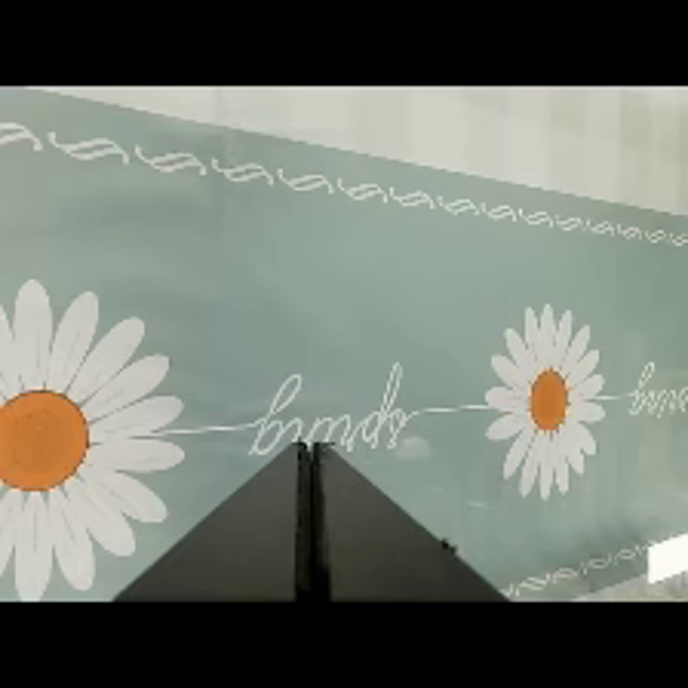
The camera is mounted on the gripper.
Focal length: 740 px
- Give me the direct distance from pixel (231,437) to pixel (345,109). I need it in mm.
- 169 mm
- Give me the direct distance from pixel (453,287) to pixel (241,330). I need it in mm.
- 137 mm
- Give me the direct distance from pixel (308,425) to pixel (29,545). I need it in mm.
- 132 mm
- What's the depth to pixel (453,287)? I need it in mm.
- 407 mm
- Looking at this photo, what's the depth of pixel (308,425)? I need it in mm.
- 348 mm
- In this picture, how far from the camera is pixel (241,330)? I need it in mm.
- 327 mm
